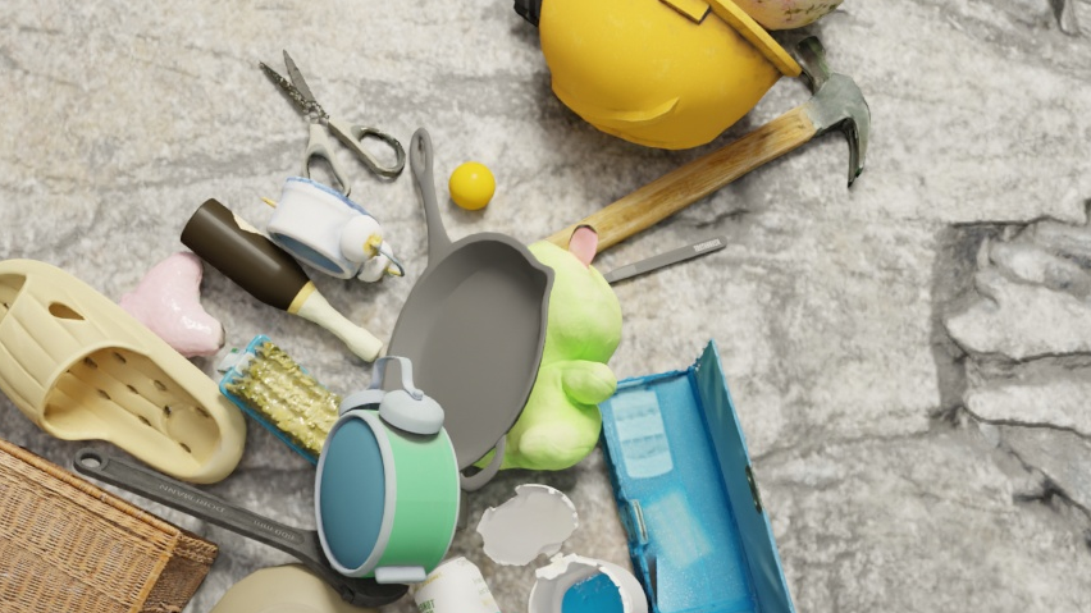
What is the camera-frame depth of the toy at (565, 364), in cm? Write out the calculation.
Edges: (588, 229), (557, 470)
Actual size parallel to the image plane ≈ 19.1 cm
Apparent size = √((588 − 557)² + (470 − 229)²) = 243 px
Focal length ≈ 1170 px
Depth = focal length × actual size / apparent size = 1170 × 19.1 / 243 = 92.0 cm
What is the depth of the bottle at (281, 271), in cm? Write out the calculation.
Edges: (190, 217), (379, 356)
Actual size parallel to the image plane ≈ 19.2 cm
Apparent size = √((379 − 190)² + (356 − 217)²) = 235 px
Depth = focal length × actual size / apparent size = 1170 × 19.2 / 235 = 95.6 cm
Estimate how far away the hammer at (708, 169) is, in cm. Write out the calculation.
Edges: (554, 243), (817, 36)
Actual size parallel to the image plane ≈ 28.8 cm
Apparent size = √((817 − 554)² + (243 − 36)²) = 335 px
Depth = focal length × actual size / apparent size = 1170 × 28.8 / 335 = 100.6 cm
